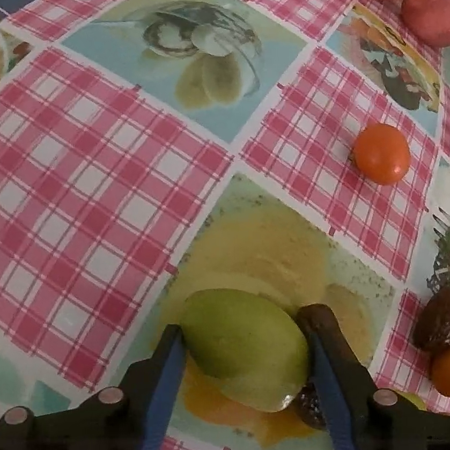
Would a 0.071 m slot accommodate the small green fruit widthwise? yes
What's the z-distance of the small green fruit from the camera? 0.103 m
